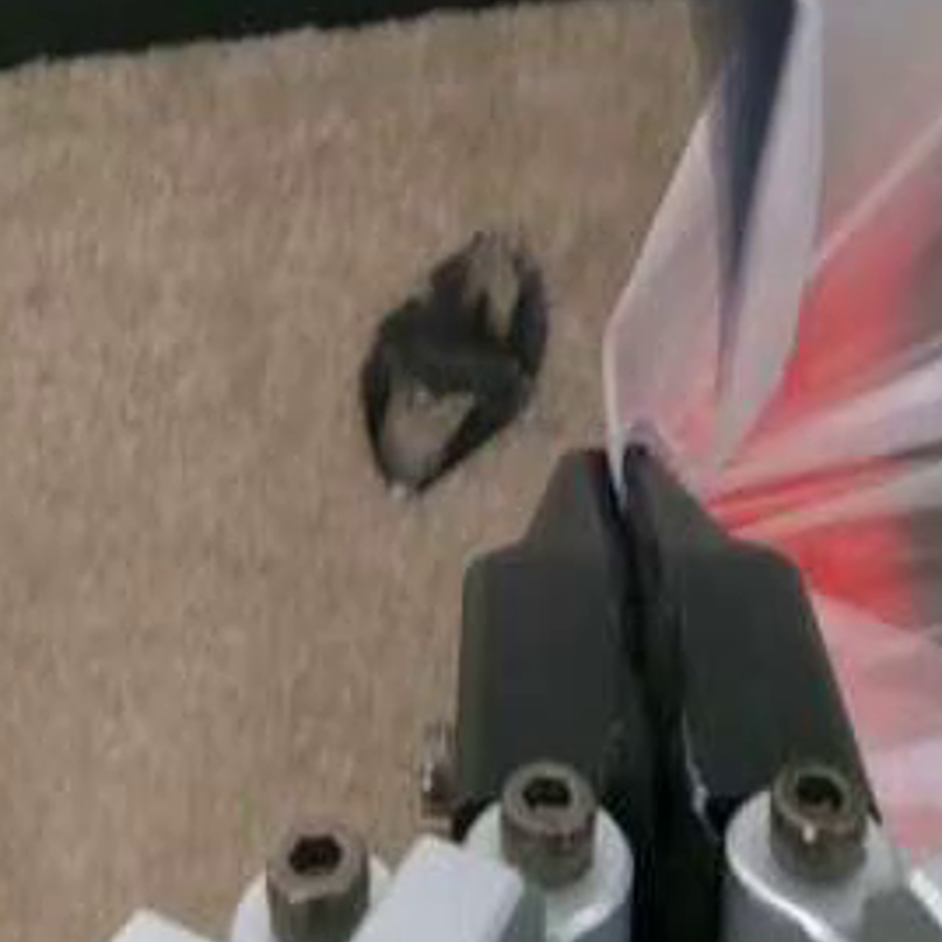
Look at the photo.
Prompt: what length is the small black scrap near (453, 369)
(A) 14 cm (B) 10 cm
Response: (B)

